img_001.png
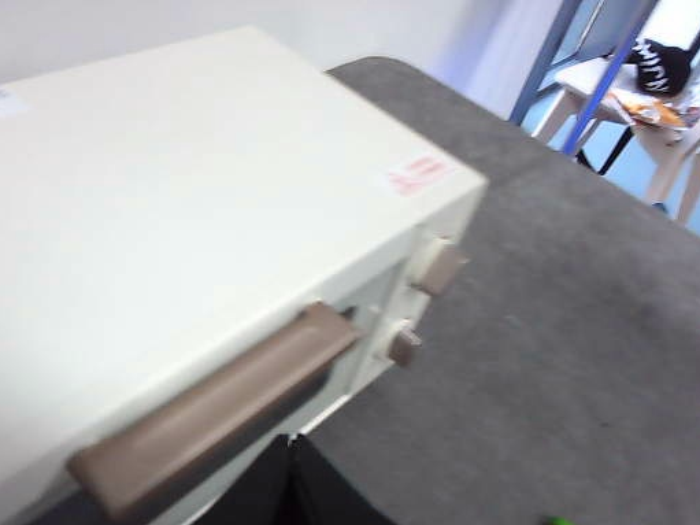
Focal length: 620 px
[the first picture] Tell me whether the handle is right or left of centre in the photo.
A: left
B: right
A
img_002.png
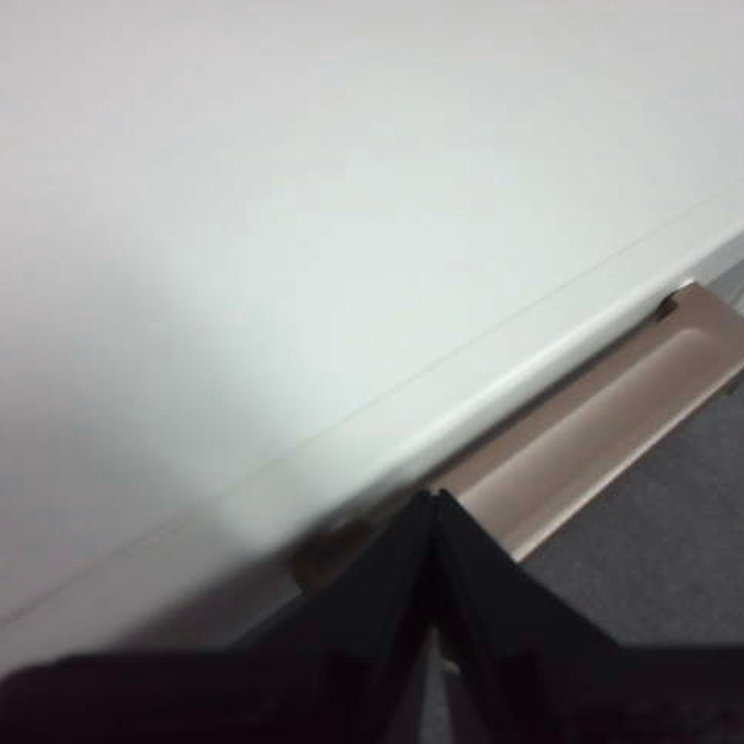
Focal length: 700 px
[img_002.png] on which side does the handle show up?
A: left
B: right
B
